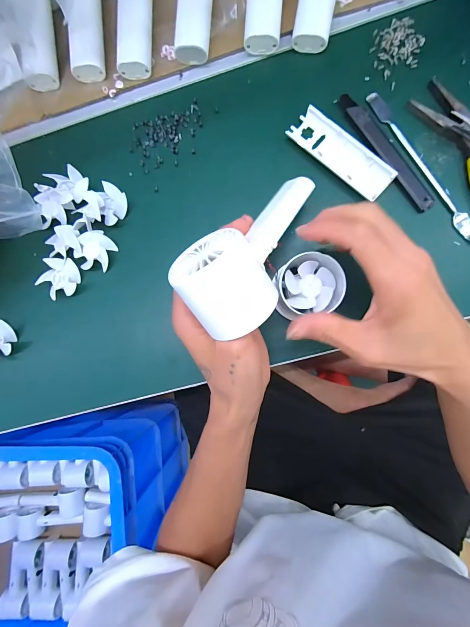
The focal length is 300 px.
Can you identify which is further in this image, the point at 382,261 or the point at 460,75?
the point at 460,75

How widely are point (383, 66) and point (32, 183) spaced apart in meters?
0.364

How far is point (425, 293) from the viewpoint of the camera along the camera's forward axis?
0.196 metres

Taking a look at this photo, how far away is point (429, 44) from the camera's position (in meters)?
0.284

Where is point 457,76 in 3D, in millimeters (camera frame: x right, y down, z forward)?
(205, -219, 281)

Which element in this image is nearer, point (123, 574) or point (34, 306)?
point (123, 574)

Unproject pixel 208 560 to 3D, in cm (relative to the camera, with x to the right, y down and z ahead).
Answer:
(-2.5, 23.4, 28.9)

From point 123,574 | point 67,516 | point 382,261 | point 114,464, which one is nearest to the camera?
point 382,261

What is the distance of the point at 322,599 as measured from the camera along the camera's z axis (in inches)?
9.79

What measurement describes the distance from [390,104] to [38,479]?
92.3 cm

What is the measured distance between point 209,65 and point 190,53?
23 mm

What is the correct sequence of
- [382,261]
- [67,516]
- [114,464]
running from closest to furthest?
[382,261] → [114,464] → [67,516]

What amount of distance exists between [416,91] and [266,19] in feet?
0.508

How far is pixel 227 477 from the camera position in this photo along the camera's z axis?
10.85 inches

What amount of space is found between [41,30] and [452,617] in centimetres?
61.2

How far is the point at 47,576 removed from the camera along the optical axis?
67.6cm

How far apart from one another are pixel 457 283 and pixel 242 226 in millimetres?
212

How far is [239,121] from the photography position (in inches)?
11.88

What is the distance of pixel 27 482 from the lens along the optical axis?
694mm

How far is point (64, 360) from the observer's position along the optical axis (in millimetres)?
326

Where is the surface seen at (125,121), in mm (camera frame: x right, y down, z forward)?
(-113, -199, 315)

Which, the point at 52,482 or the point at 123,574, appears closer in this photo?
the point at 123,574

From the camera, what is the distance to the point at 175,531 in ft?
0.944
